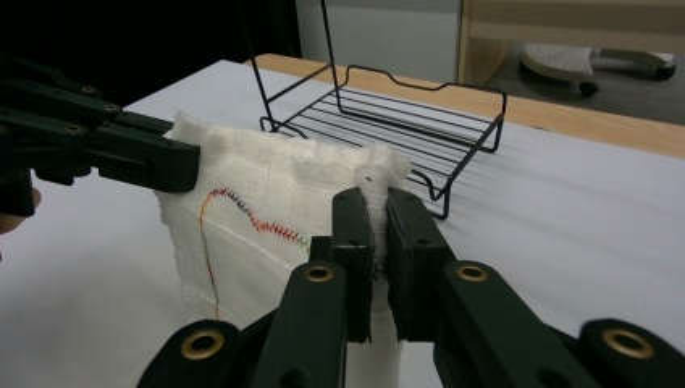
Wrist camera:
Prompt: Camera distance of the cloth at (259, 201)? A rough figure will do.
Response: 0.14 m

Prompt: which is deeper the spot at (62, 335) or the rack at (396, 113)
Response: the rack at (396, 113)

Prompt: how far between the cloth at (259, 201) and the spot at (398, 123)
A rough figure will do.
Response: 0.30 m

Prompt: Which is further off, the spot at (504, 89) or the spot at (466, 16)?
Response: the spot at (504, 89)

